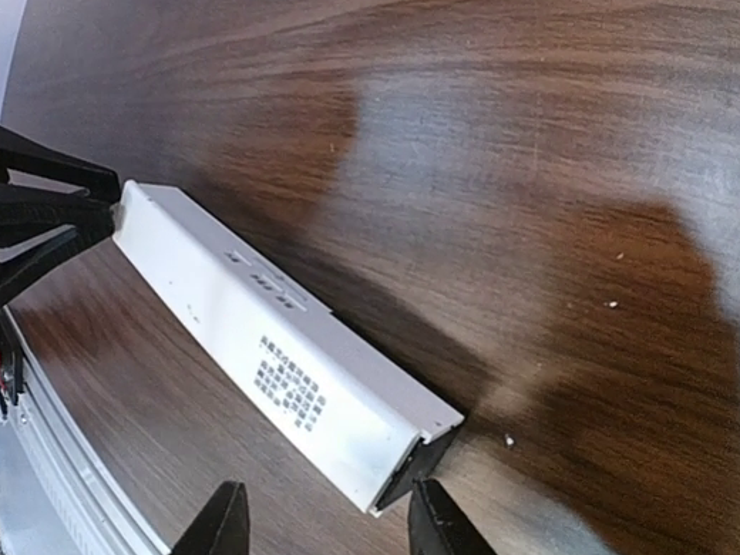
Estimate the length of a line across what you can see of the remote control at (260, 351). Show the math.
Physical size ≈ 3.5 cm
Opposite edges: (235, 384), (307, 292)
Apparent size = √((307 − 235)² + (384 − 292)²) = 117 px
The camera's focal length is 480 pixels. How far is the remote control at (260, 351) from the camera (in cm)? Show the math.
Distance from the camera = focal length × physical size / apparent size = 480 × 3.5 / 117 = 14.4 cm
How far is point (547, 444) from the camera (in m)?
0.10
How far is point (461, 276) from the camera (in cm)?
11.9
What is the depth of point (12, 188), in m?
0.16
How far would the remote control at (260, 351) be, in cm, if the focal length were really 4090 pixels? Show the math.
Distance from the camera = focal length × physical size / apparent size = 4090 × 3.5 / 117 = 122.4 cm
